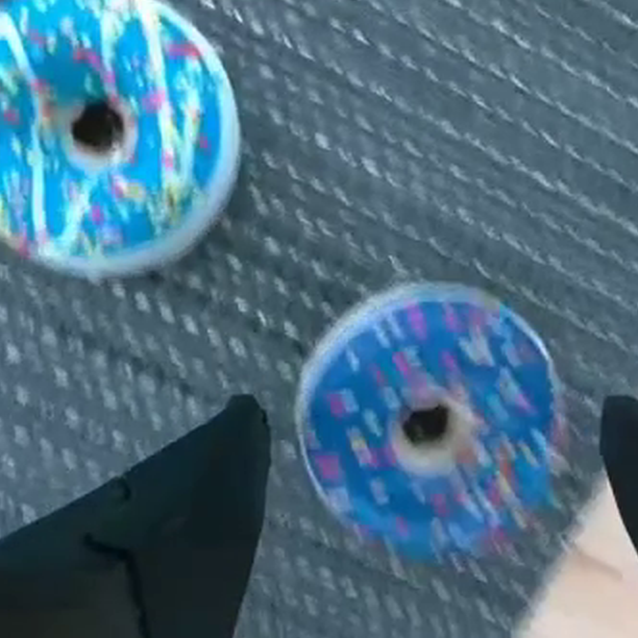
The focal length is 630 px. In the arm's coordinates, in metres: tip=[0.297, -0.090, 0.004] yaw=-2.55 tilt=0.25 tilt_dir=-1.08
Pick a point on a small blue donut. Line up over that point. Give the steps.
Small blue donut: pixel (93, 120)
Spot straight below the gripper: (444, 417)
Gap right in the image: about -0.061 m
Gap up in the image: about 0.052 m
Image right, in the arm's axes = (cos(yaw), sin(yaw)) = (cos(-2.55), sin(-2.55)) = (-0.830, -0.558)
Image up, in the arm's axes = (-sin(yaw), cos(yaw)) = (0.558, -0.830)
Move = gap right * image right + gap up * image up = -0.061 * (-0.830, -0.558) + 0.052 * (0.558, -0.830) = (0.080, -0.009) m
Goal = tip + move = (0.297, -0.090) + (0.080, -0.009) = (0.377, -0.099) m
Distance to move = sqrt(0.080^2 + (-0.009)^2) = 0.081 m
Lined up before moving (within 0.02 m)? 0.081 >= 0.02, so no
